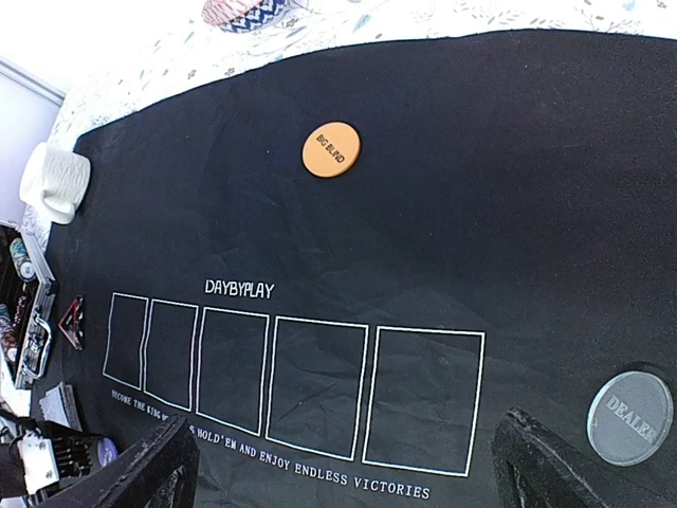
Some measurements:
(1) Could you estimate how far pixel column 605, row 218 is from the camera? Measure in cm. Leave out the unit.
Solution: 19.1
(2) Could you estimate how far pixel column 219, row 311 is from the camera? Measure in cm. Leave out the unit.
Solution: 28.8
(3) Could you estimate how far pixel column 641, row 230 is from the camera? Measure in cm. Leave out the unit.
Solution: 17.9
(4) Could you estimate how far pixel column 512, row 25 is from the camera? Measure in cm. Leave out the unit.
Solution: 24.6
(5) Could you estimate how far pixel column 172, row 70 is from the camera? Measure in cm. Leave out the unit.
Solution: 41.8
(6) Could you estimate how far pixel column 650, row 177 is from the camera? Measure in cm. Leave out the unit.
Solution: 18.2
